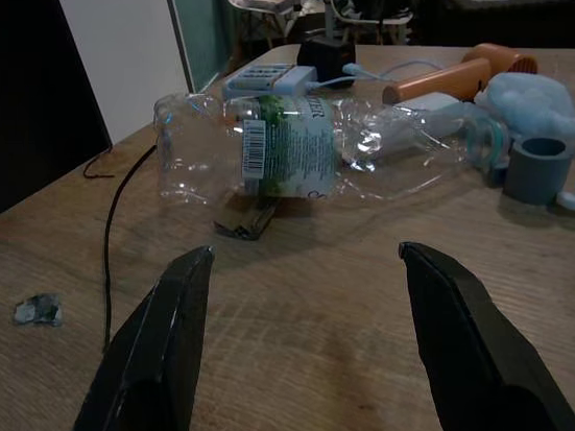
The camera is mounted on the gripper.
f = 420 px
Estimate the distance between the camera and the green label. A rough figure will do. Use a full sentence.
From where the picture was taken, the green label is about 0.22 metres away.
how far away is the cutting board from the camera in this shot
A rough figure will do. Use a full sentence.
This photo doesn't show any cutting board.
